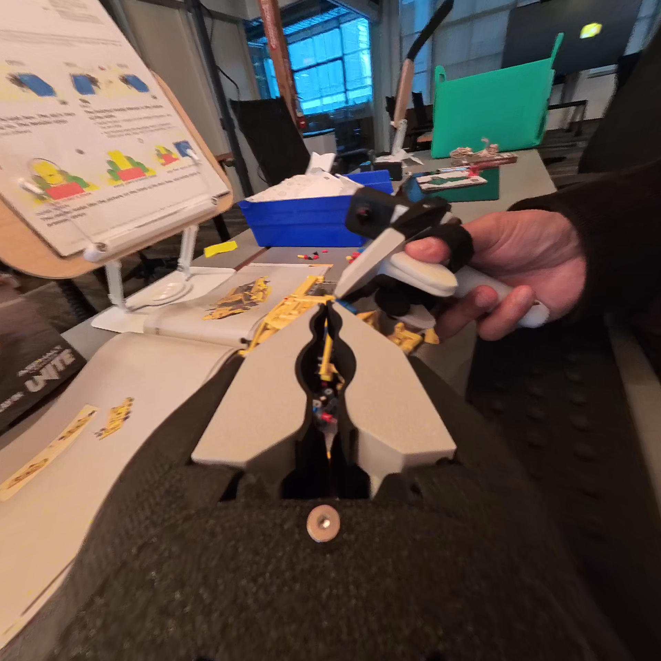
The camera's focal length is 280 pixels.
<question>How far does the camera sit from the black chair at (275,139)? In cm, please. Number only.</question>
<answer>137.4</answer>
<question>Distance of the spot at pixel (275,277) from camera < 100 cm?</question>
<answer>Yes.</answer>
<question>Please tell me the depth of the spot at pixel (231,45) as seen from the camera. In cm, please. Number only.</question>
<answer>437.8</answer>
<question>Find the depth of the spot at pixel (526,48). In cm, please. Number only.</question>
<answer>449.2</answer>
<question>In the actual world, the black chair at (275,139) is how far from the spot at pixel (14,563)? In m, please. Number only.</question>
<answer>1.621</answer>
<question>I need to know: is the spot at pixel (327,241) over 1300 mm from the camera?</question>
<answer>No.</answer>
